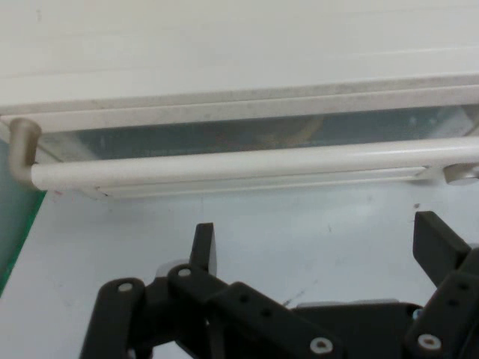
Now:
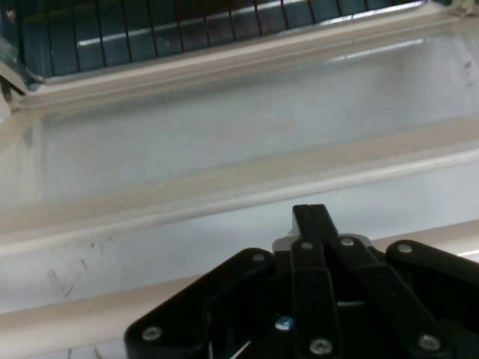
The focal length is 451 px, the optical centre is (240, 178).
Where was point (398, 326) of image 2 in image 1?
on the gripper
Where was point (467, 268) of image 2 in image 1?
on the gripper
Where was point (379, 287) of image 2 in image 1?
on the gripper
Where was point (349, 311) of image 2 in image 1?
on the gripper
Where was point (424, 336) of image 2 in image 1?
on the gripper
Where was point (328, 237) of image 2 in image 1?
on the gripper
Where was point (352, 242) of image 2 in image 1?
on the gripper
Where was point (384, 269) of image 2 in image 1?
on the gripper
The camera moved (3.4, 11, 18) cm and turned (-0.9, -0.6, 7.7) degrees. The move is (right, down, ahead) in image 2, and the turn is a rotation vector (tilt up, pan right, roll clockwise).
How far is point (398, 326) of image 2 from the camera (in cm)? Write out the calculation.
Match in image 1: it moves with the camera, so can't triangulate
Depth by eye ≈ 9.9 cm
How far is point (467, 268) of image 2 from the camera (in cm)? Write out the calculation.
Match in image 1: it moves with the camera, so can't triangulate
Depth by eye ≈ 13.2 cm
